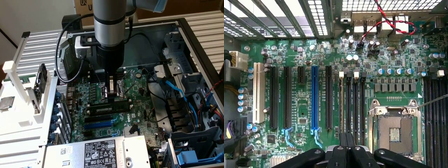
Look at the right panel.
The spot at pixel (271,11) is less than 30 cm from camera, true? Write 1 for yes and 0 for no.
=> 1
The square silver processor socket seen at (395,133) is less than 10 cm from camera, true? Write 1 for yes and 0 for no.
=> 0
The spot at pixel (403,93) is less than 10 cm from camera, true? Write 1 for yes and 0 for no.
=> 0
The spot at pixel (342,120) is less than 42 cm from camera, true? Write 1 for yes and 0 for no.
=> 1
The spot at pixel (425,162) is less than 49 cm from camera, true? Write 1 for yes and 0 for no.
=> 1
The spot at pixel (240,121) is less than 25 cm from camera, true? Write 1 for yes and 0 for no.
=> 1
